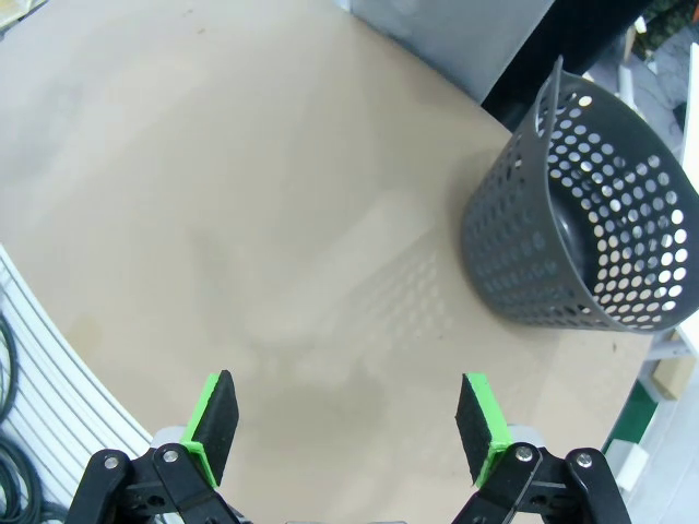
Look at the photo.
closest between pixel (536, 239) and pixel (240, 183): pixel (536, 239)
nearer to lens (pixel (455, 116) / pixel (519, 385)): pixel (519, 385)
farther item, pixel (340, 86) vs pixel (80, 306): pixel (340, 86)
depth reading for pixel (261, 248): 42.2 centimeters
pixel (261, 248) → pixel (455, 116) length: 31.8 centimeters
